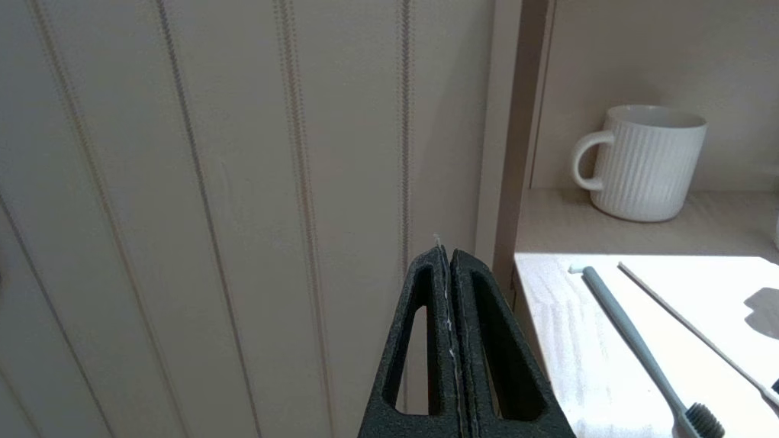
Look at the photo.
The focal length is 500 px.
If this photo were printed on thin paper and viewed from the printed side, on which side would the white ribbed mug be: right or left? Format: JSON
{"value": "right"}
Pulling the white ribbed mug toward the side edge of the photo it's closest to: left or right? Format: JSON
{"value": "right"}
